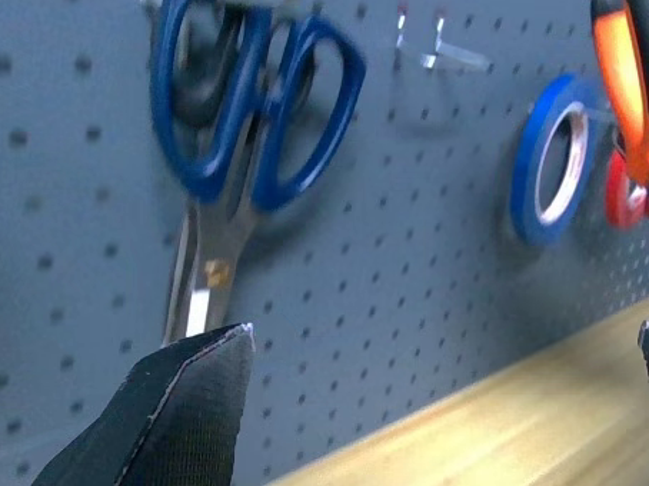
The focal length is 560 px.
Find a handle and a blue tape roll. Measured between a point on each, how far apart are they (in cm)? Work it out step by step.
Handle: pixel (272, 195), depth ≈ 22.7 cm
Blue tape roll: pixel (571, 95), depth ≈ 36.3 cm
Gap in the image plane ≈ 18.7 cm
Depth gap = 36.3 − 22.7 = 13.6 cm
Distance = √(gap in the image plane² + depth gap²) = √(18.7² + 13.6²) = 23.1 cm
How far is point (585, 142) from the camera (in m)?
0.399
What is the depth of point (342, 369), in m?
0.363
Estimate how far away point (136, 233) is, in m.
0.234
